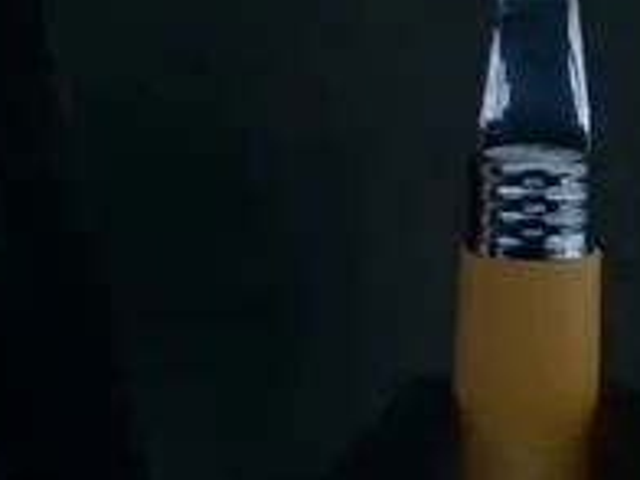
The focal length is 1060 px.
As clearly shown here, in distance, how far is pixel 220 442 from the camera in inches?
5.57

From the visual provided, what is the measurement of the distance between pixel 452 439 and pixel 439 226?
0.063 m

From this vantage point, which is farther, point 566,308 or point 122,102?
point 122,102

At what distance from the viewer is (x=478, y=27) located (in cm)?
14.5

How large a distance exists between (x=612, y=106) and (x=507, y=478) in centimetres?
7.8

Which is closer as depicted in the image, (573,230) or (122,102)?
(573,230)

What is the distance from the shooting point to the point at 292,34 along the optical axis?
0.134 m

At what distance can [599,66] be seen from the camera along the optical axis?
0.153 metres

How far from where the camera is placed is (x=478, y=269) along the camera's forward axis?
0.098m

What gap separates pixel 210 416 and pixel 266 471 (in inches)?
0.47

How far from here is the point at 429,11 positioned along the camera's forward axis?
142mm

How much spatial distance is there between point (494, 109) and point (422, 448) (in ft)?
0.109

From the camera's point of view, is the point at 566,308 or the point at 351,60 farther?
the point at 351,60

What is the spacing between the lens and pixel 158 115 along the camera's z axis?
13.0 cm

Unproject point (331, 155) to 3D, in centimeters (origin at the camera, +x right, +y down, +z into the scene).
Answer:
(0.2, -1.1, 14.0)

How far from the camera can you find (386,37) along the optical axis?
14.0 centimetres

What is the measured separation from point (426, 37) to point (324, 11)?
0.015 m

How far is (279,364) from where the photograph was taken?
0.143m

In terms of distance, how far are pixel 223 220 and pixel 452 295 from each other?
0.121 ft

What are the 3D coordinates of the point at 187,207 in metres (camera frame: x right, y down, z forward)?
(-0.016, -0.004, 0.133)

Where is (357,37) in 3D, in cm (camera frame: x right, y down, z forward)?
(0.5, -2.6, 13.8)
